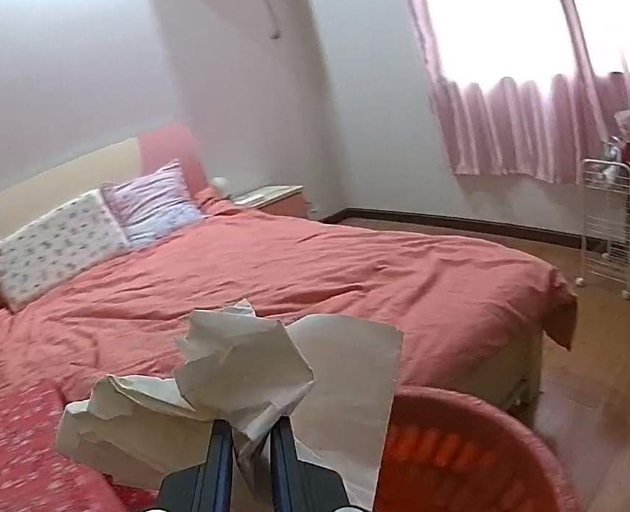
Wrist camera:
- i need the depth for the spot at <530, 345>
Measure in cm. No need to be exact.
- About 114 centimetres from the camera.
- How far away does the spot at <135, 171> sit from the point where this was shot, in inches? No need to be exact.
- Maybe 88 inches.
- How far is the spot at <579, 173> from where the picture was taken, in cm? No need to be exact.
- The camera is 184 centimetres from the spot at <579, 173>.
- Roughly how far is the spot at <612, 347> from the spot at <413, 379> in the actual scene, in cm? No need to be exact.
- 106 centimetres or so.
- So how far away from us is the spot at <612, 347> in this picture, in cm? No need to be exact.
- Maybe 133 centimetres.
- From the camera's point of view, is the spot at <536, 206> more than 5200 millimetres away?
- No.
